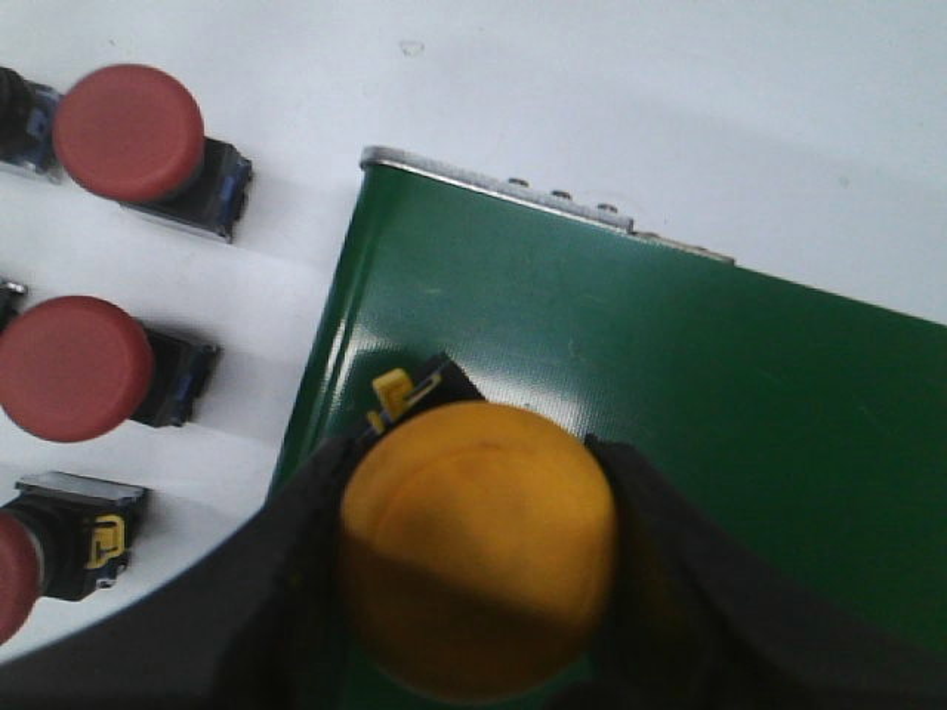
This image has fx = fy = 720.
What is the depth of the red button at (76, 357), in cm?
18.5
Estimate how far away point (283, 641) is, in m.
0.077
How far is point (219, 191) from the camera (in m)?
0.234
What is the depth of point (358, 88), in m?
0.277
